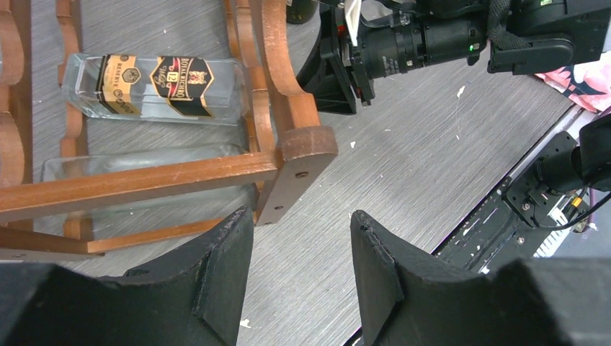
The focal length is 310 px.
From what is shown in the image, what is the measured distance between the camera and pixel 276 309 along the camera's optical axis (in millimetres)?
378

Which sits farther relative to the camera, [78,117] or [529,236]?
[529,236]

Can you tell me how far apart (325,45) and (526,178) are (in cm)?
42.3

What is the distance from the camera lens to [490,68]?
274mm

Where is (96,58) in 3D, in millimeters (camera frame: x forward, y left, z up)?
(343, 232, 130)

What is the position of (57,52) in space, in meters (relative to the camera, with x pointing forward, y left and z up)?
(0.410, 0.331, 0.163)

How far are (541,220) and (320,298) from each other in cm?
37.2

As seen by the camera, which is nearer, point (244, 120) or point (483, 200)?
point (244, 120)

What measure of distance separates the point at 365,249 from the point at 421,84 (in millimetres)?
486

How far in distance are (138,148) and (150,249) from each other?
130 millimetres

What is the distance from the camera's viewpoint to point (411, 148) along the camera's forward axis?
1.584ft

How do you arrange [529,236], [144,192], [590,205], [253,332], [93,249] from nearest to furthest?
1. [144,192]
2. [93,249]
3. [253,332]
4. [529,236]
5. [590,205]

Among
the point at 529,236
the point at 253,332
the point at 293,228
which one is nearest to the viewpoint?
the point at 253,332

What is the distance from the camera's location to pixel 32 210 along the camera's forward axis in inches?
5.76

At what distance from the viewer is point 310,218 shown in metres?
0.419

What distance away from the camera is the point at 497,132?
52.6 centimetres

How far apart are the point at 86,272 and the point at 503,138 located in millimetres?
635

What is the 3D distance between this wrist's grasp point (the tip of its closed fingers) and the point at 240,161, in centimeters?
4.4

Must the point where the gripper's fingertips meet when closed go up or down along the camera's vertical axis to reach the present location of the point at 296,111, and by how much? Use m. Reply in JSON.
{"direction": "up", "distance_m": 0.052}

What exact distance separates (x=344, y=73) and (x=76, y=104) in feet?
1.004

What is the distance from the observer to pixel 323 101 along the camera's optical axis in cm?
36.0

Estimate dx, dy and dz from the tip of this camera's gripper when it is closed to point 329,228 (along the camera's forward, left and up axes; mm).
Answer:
(271, -35, -54)

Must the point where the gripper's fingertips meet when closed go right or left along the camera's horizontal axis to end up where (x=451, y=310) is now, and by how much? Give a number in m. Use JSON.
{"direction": "right", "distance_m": 0.026}

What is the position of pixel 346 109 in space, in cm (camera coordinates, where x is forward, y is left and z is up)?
(36.4, -4.9, 7.6)

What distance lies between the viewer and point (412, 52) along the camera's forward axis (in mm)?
289

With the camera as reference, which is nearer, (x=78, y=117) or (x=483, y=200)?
(x=78, y=117)

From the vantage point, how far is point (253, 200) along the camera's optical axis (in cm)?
40.5
